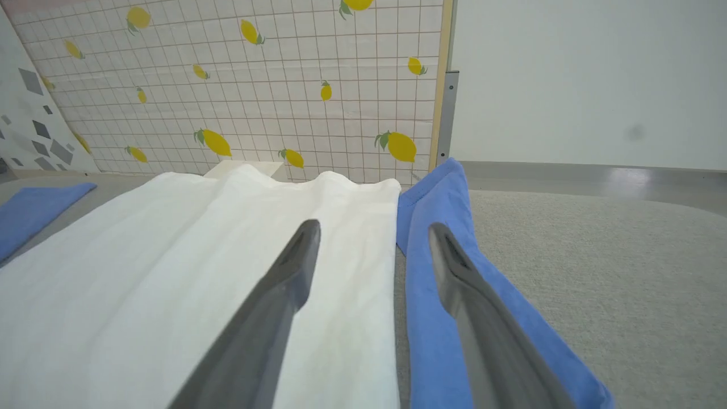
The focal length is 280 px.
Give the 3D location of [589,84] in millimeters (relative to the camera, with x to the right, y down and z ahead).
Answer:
(653, -342, 791)

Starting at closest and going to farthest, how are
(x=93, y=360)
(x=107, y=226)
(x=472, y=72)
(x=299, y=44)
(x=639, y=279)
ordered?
(x=93, y=360), (x=639, y=279), (x=107, y=226), (x=299, y=44), (x=472, y=72)

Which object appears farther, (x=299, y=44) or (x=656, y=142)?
(x=656, y=142)

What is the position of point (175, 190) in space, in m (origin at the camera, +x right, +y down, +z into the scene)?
(-0.239, -0.016, 0.350)

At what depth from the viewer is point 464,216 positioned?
23.6 centimetres

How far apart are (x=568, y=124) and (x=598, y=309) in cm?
89.8

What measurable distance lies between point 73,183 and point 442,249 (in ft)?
1.779

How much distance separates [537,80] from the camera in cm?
80.8

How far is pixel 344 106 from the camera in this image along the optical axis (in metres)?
0.768

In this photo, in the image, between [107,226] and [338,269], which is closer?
[338,269]

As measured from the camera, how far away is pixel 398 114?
754 millimetres

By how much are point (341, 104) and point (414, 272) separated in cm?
66.0

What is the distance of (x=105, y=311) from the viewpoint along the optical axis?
0.191 meters

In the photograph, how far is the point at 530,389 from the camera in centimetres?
5.3

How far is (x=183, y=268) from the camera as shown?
0.223 metres

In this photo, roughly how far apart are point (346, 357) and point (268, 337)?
4.10 inches

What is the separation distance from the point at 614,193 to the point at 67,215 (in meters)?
1.337

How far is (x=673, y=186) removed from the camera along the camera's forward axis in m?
0.910

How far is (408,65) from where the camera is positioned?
0.683 metres

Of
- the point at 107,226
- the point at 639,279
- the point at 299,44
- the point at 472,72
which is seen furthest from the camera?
the point at 472,72

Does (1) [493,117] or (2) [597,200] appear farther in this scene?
(1) [493,117]

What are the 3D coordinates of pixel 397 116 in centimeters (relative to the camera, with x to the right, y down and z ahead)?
(9.2, -23.4, 75.7)

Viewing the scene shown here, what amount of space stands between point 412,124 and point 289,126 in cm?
35.7
